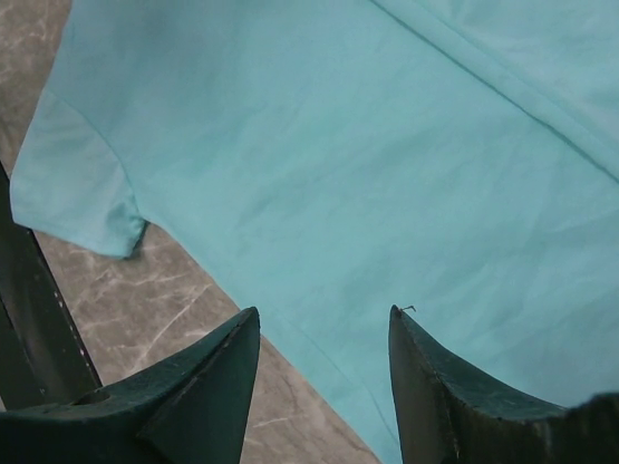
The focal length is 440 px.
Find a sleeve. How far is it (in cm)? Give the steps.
Location: (73, 194)
Opposite edges: (64, 239), (101, 136)
Span in pixels = sqrt((101 - 64)^2 + (239 - 136)^2) = 109 px
Actual span ≈ 10.2 cm
Depth = focal length * actual span / span in pixels = 440 * 10.2 / 109 = 41.2 cm
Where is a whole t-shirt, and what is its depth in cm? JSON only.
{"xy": [471, 161], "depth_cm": 28.3}
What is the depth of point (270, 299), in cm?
33.0
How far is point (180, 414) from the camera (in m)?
0.076
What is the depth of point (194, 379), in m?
0.086
